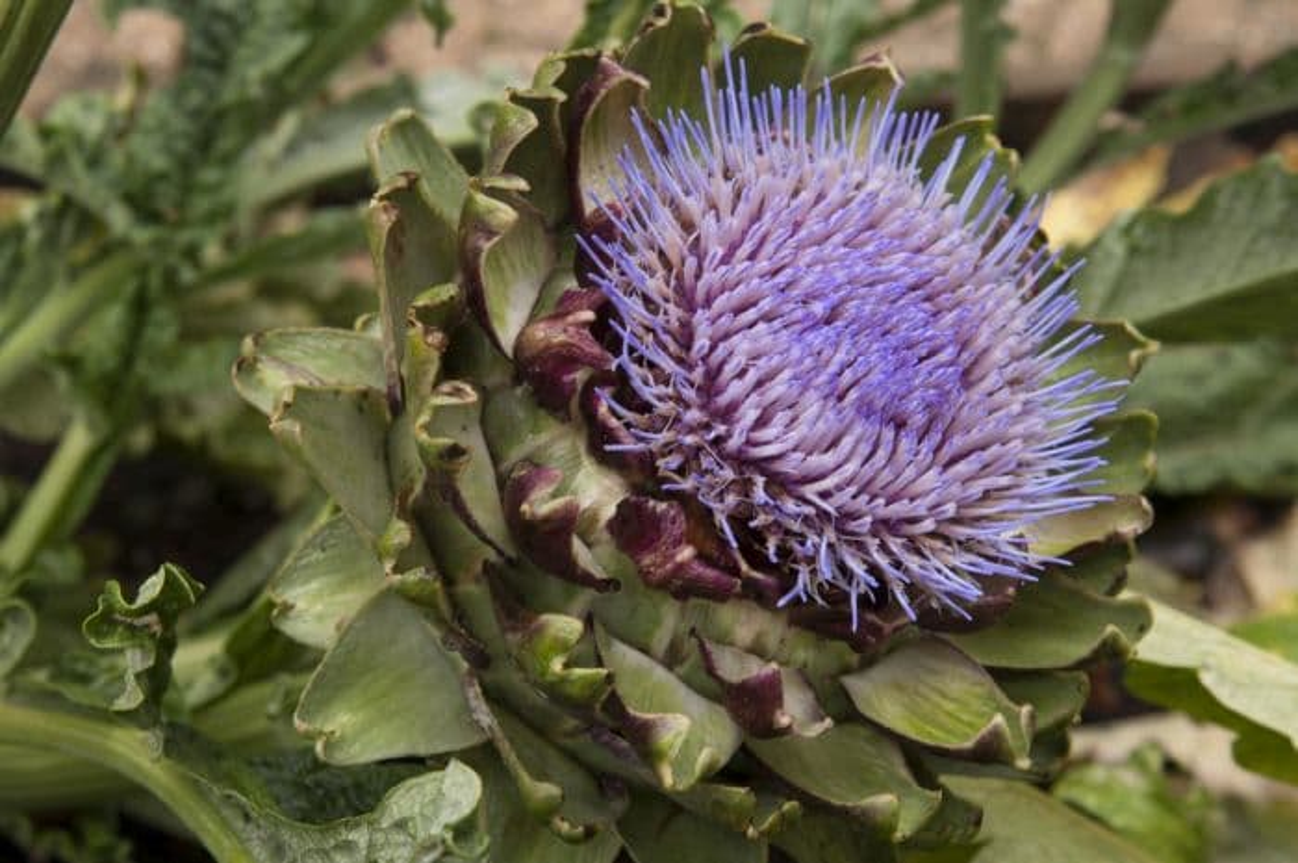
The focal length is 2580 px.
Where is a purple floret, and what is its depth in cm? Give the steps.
Position in the image: (846, 346)
Edge pixels: (646, 123), (1039, 568)
Apparent size = sqrt((1039 - 646)^2 + (568 - 123)^2) = 594 px
Physical size: about 8.0 cm
Depth = focal length * physical size / apparent size = 2580 * 8.0 / 594 = 34.7 cm
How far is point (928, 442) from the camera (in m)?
0.346
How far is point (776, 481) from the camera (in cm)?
34.0
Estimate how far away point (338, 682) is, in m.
0.330
